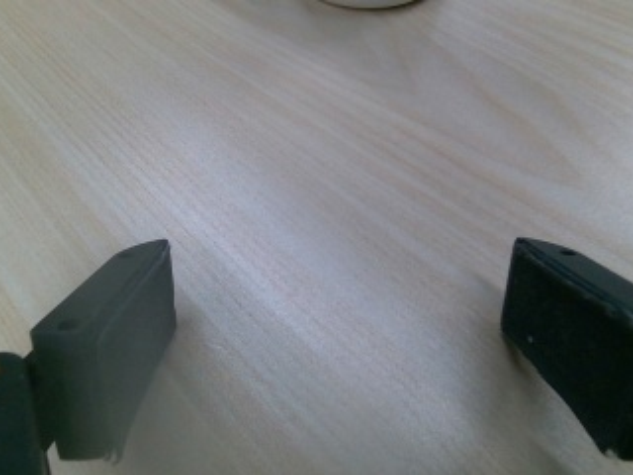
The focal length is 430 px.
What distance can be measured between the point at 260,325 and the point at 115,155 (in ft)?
0.230

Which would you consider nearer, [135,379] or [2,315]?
[135,379]

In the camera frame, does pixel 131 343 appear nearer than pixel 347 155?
Yes

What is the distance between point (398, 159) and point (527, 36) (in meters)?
0.076

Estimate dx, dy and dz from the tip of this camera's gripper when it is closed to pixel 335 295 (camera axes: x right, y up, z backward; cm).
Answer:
(0.0, -0.6, 0.5)

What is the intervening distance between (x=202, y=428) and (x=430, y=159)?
95 mm

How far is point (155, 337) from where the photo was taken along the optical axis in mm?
82

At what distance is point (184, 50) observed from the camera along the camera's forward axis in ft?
0.497

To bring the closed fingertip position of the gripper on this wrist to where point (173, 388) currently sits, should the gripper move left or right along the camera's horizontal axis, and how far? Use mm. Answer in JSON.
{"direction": "left", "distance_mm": 37}

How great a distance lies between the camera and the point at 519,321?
0.089 m

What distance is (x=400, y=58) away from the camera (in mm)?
150

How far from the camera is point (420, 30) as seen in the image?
15.8 cm

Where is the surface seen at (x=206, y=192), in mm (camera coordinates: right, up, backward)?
(-32, 13, -122)

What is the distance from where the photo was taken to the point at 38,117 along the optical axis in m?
0.134

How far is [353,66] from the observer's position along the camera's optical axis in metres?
0.148

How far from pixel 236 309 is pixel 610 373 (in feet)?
0.246

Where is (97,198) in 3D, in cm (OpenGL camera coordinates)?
(-6.2, 1.1, -11.9)

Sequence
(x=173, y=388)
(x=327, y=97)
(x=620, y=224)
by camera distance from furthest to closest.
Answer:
(x=327, y=97)
(x=620, y=224)
(x=173, y=388)

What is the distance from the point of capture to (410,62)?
0.149 m

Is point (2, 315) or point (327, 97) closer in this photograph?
point (2, 315)

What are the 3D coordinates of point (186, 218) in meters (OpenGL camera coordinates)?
(-0.036, 0.005, -0.118)

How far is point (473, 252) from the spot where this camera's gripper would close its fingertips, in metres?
0.037

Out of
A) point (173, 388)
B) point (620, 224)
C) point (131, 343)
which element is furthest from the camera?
point (620, 224)

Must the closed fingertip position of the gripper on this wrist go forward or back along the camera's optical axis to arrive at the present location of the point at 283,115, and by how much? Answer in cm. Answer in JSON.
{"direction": "forward", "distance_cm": 2.4}

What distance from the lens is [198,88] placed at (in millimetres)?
142

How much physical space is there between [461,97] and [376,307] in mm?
79

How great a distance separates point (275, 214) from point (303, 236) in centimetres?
1.0
